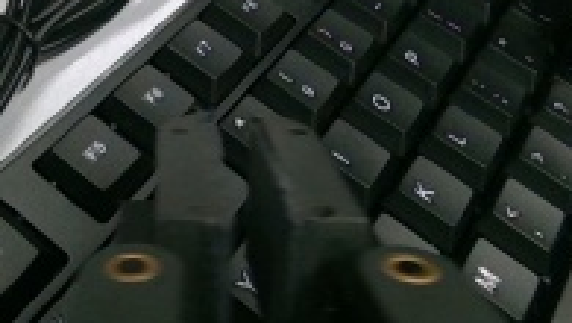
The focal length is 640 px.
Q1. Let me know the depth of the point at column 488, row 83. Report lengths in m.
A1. 0.170 meters.

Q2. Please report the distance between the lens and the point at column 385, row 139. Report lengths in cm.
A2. 15.2 centimeters.

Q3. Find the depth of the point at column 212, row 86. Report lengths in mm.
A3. 143 millimeters.

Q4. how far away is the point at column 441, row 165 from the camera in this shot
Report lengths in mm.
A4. 152 millimeters.

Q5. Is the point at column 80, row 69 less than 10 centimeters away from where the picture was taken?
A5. No.

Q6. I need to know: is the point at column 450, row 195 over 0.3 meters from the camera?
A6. No.

